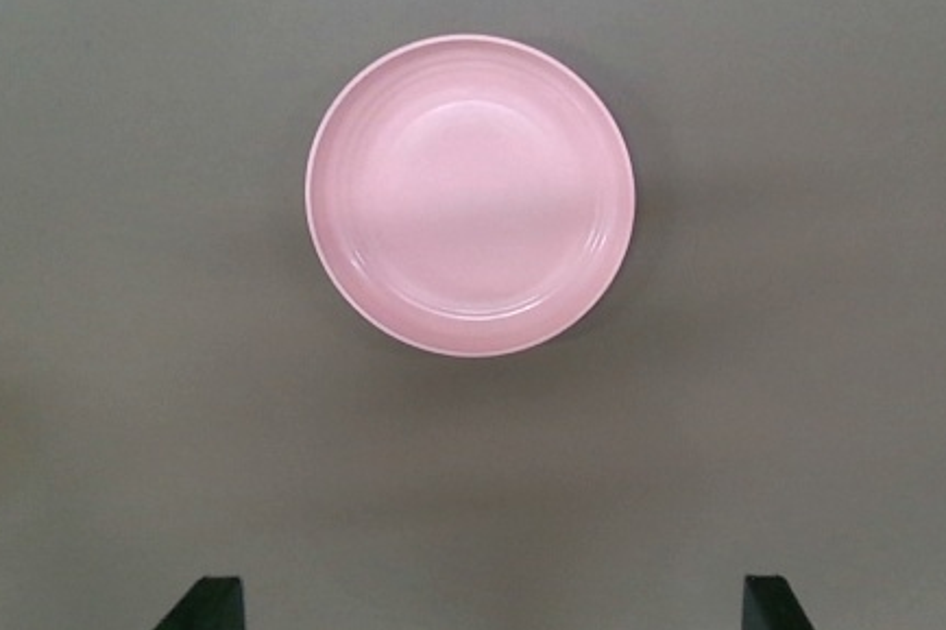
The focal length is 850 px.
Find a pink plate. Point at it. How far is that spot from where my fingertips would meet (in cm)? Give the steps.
Where the fingertips would meet: pixel (496, 594), depth ~ 16.4 cm
Pink plate: pixel (471, 195), depth ~ 52.9 cm
Forward = object depth - fingertip depth = 52.9 - 16.4 = 36.5 cm
Right of the fingertips ~ -3.8 cm
Down from the fingertips ~ -11.2 cm
Straight-line distance = sqrt(forward**2 + right**2 + down**2) = sqrt(36.5**2 + (-3.8)**2 + (-11.2)**2) = 38.4 cm
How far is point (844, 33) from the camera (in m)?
0.509
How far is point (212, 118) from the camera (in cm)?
51.6
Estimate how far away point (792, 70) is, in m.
0.515
